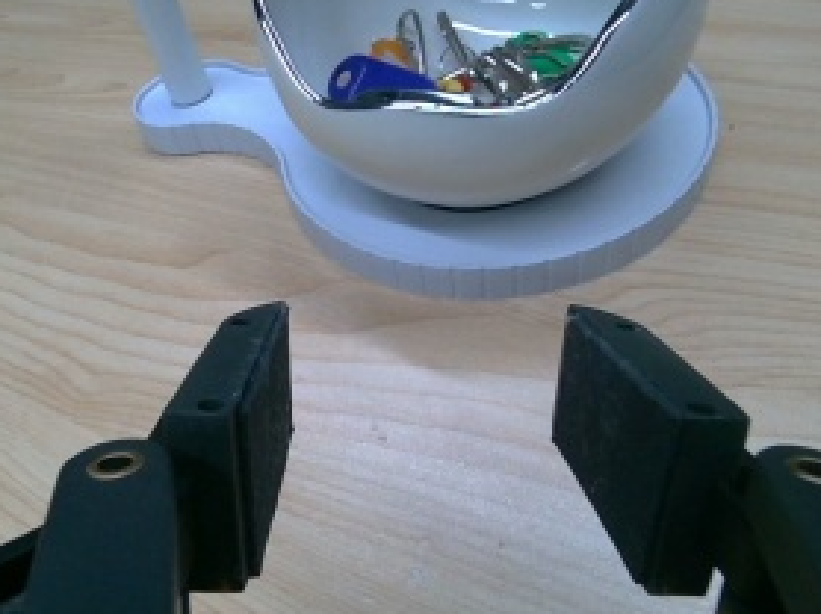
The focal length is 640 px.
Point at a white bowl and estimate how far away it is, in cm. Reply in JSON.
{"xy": [438, 152], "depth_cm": 17.5}
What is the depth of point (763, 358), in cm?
18.5
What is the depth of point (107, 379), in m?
0.223
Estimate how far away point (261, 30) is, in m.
0.189
